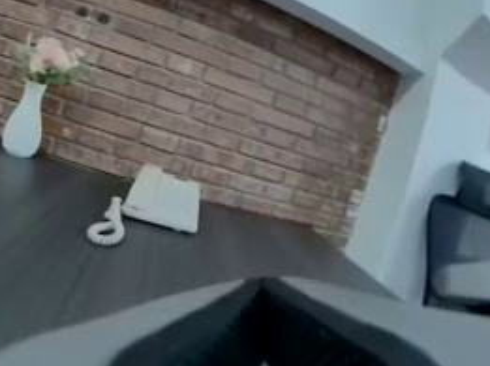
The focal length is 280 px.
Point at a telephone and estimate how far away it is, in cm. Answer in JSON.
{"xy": [162, 199], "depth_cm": 63.5}
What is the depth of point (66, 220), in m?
0.45
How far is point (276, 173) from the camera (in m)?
0.97
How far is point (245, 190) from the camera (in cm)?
94.5
